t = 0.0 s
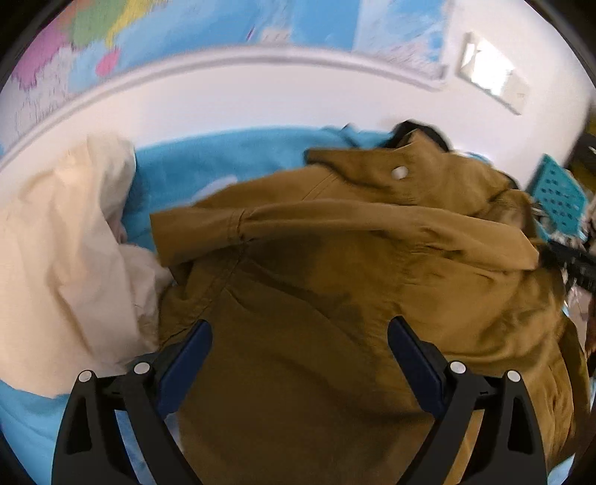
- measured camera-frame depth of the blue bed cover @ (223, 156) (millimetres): 238
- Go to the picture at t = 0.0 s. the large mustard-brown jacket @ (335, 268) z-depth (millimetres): 135
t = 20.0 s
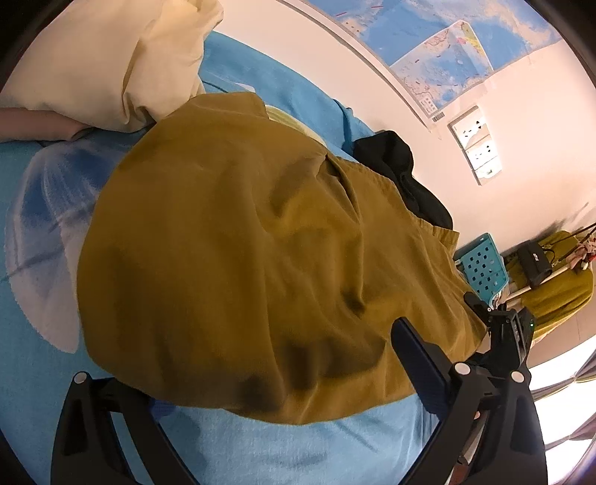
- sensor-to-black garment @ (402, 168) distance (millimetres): 377
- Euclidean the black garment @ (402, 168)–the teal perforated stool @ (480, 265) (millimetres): 610
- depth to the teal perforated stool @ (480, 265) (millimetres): 674
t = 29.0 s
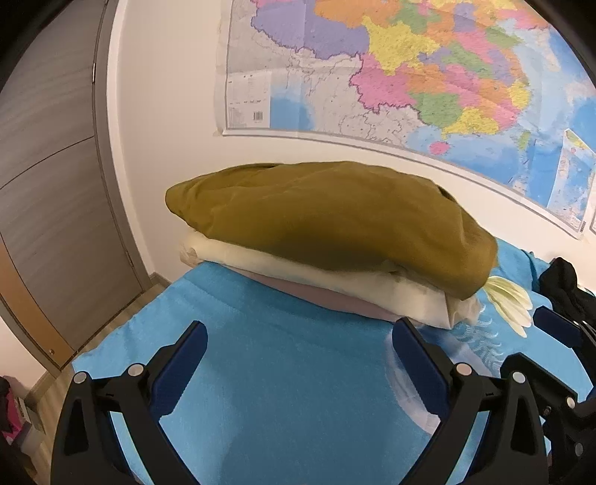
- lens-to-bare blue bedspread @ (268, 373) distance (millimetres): 189
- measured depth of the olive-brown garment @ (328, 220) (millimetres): 221
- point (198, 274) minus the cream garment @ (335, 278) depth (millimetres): 57
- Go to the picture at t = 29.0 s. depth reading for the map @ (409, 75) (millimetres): 294
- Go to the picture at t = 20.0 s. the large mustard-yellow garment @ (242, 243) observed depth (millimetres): 87
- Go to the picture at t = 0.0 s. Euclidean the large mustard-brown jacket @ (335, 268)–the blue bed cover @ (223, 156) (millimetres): 194
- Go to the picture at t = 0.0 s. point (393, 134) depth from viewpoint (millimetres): 282
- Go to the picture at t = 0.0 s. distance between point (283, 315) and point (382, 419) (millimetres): 85
